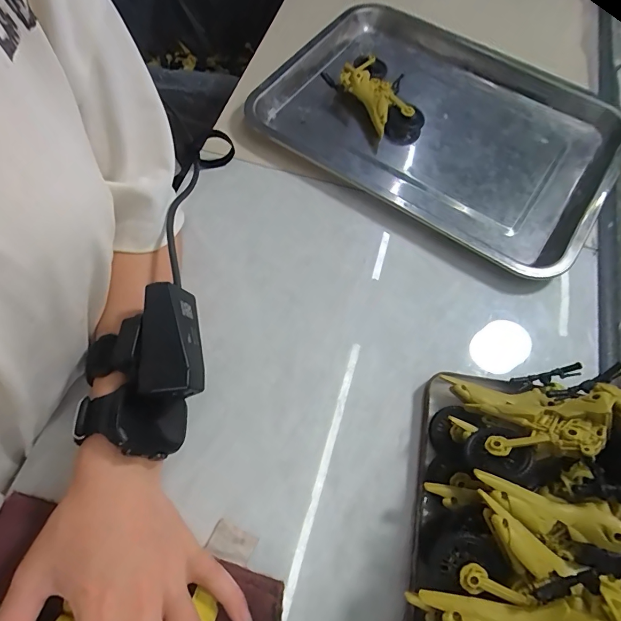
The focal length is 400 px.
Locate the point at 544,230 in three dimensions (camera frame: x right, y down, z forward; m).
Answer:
(0.227, -0.077, 0.391)

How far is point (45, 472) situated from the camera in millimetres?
285

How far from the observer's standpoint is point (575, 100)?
0.460m

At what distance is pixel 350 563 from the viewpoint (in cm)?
26.1

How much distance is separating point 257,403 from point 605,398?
0.751 feet

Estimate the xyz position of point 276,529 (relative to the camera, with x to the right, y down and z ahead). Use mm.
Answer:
(-23, 149, 262)

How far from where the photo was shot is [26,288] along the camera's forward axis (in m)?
0.193

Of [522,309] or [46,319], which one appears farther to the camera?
[522,309]

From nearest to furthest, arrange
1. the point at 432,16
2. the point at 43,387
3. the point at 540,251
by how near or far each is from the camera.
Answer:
the point at 43,387, the point at 540,251, the point at 432,16

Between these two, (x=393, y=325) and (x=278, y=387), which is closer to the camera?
(x=278, y=387)

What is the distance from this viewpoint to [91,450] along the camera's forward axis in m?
0.229

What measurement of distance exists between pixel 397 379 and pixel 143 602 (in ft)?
0.731

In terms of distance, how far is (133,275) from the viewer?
0.277 m

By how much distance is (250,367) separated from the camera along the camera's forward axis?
31.1 centimetres

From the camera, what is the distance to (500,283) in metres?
0.361

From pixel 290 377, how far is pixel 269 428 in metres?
0.042

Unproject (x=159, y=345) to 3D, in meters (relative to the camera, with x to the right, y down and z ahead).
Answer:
(-0.089, 0.021, 0.232)

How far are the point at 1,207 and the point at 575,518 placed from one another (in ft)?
1.080

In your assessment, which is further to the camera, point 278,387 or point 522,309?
point 522,309

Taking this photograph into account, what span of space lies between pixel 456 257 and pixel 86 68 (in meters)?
0.306

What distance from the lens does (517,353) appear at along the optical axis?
0.339 meters

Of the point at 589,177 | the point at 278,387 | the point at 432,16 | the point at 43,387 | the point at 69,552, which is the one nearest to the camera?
the point at 69,552

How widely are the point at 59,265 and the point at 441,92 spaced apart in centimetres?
46.6
